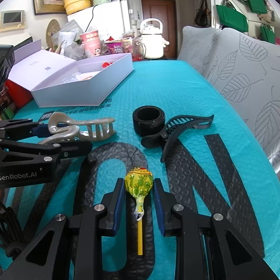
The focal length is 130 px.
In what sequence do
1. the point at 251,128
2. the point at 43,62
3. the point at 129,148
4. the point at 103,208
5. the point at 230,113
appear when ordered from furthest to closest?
the point at 43,62
the point at 251,128
the point at 230,113
the point at 129,148
the point at 103,208

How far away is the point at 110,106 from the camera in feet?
0.770

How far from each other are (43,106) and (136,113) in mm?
296

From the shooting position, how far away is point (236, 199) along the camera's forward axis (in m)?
0.100

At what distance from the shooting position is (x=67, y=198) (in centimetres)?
12.2

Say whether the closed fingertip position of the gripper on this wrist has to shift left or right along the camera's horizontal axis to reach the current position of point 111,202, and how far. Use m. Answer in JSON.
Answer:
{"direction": "left", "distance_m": 0.019}

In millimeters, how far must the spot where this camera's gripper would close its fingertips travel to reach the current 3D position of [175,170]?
41

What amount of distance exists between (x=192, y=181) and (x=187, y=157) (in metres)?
0.031

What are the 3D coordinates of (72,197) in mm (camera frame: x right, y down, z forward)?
(-75, 63, 123)

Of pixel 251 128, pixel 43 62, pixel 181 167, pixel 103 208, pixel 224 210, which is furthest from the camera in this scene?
pixel 43 62

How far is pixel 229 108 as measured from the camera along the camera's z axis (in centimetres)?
19.8

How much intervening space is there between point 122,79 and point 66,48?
0.308 m

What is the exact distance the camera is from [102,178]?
0.139m

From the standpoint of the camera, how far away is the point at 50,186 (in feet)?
0.432

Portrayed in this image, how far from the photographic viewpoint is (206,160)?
0.141 m

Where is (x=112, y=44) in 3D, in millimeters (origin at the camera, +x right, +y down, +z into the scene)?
(-113, -404, 442)

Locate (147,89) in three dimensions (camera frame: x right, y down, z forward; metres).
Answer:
(0.016, -0.109, 0.271)

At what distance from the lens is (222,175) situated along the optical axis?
123 mm

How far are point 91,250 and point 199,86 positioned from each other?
0.319m

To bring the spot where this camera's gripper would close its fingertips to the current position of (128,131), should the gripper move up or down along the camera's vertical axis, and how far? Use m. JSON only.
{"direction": "up", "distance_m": 0.055}

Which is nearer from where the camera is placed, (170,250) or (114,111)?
(170,250)

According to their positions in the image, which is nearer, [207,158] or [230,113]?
[207,158]

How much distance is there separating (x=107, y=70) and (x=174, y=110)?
0.163 m

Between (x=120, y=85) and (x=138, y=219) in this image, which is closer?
(x=138, y=219)

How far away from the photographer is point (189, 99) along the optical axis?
230 mm

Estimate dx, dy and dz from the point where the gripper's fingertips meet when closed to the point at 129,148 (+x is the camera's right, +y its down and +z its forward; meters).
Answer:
(-0.013, -0.033, 0.038)

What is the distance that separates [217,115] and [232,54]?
0.317m
